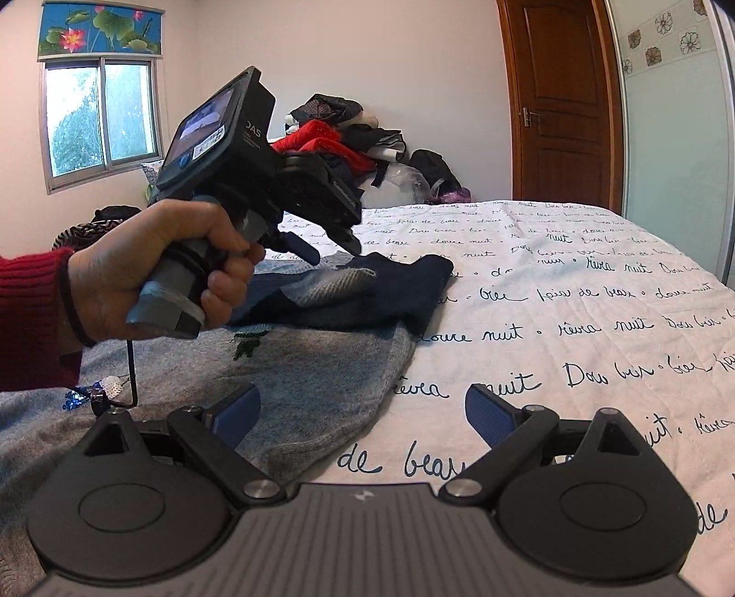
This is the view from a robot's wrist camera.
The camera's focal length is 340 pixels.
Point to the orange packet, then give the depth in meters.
I'd need a view that shows the orange packet, and this one doesn't.
